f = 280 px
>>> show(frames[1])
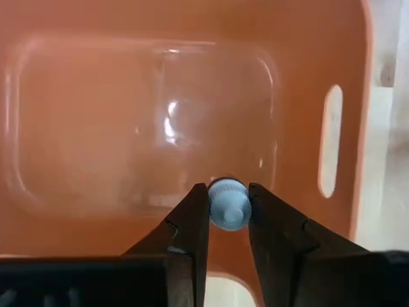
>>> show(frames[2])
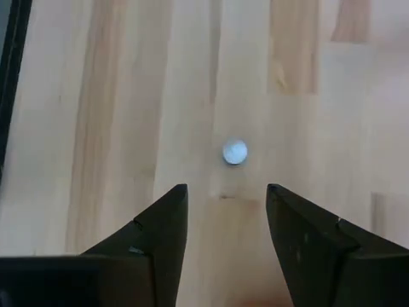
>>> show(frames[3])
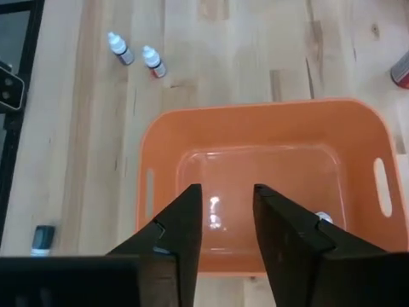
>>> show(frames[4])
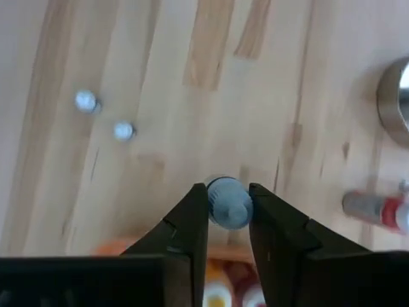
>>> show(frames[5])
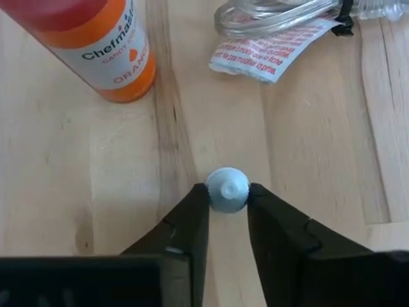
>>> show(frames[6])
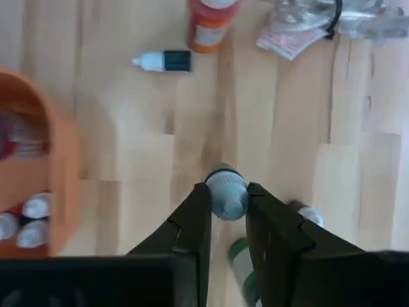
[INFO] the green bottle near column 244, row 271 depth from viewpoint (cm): 20.7
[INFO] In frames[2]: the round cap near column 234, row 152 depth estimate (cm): 23.1
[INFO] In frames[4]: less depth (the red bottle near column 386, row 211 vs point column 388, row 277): point column 388, row 277
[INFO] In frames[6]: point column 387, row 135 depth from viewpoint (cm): 26.6
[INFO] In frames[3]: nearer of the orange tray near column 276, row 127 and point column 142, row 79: orange tray near column 276, row 127
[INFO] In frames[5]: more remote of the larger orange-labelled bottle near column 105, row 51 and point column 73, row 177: point column 73, row 177
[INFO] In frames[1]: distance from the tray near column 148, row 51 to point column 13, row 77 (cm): 8.9
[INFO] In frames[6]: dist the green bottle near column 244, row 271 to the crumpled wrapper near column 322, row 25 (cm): 20.5
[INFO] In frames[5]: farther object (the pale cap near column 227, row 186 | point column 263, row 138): point column 263, row 138
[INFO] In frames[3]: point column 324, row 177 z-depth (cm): 28.6
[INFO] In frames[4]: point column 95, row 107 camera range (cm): 29.6
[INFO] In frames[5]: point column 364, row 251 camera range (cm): 6.2
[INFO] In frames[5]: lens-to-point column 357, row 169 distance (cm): 13.7
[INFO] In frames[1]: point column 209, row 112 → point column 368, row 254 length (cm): 14.2
